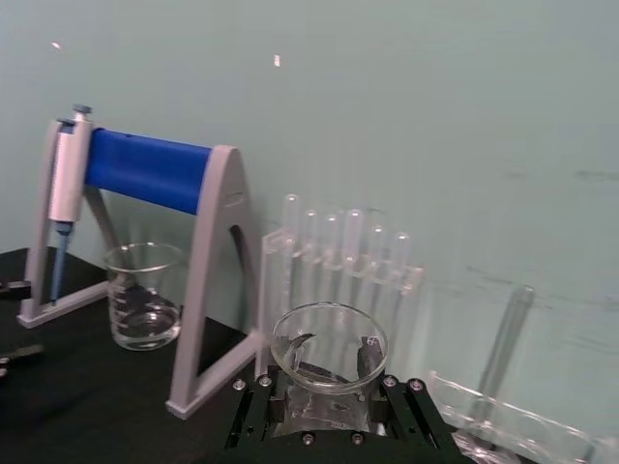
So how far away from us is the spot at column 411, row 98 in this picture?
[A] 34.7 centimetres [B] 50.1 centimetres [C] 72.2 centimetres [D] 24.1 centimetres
[A]
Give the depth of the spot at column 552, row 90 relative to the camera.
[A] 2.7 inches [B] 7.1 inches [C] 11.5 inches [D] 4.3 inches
[C]
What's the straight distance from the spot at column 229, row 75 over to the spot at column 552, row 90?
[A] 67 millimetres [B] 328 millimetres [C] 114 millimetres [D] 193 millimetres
[B]
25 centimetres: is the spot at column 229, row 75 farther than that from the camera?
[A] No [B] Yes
[B]
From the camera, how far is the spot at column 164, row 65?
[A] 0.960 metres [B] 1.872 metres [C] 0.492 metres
[C]
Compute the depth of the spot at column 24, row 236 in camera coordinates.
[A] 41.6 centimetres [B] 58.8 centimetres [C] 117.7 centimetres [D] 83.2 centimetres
[D]
